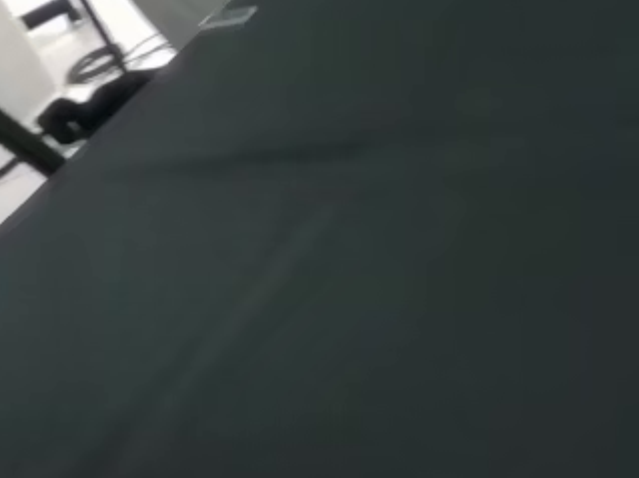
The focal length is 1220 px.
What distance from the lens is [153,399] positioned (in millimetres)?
531

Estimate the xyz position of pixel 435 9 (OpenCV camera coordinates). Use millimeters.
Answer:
(71, -141, 746)

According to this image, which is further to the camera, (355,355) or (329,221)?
(329,221)

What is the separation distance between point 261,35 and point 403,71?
0.166 meters

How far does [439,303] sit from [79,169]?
34.5 centimetres

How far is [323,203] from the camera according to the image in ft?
1.993

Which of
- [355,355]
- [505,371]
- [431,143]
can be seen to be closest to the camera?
[505,371]

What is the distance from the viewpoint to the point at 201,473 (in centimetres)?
47.7

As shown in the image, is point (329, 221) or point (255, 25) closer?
point (329, 221)

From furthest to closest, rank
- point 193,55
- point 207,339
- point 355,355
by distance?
point 193,55 → point 207,339 → point 355,355

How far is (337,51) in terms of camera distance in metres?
0.755

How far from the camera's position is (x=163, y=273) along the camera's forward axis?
0.620 meters

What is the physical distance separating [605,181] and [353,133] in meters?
0.174

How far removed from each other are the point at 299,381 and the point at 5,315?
0.727 feet

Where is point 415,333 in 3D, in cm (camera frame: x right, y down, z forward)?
(3.9, 3.8, 49.1)

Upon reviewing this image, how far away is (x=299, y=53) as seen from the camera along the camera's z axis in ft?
2.550

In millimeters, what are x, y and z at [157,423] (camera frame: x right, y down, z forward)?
(-68, 78, 516)

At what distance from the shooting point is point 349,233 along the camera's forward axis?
1.885 ft

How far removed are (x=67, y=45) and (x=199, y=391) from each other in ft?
9.867

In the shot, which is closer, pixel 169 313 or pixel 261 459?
pixel 261 459

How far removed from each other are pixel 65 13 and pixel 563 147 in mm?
3098

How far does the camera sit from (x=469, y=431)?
431mm

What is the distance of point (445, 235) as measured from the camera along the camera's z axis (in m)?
0.539
